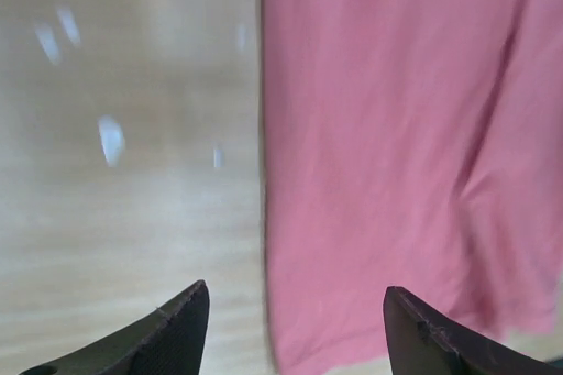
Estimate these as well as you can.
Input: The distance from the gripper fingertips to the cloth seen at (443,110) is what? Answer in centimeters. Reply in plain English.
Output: 14.7 cm from the fingertips.
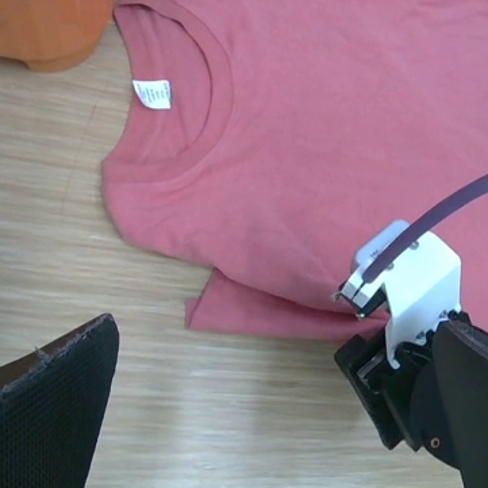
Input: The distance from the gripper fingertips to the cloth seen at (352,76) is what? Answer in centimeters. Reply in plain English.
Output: 44.1 cm from the fingertips.
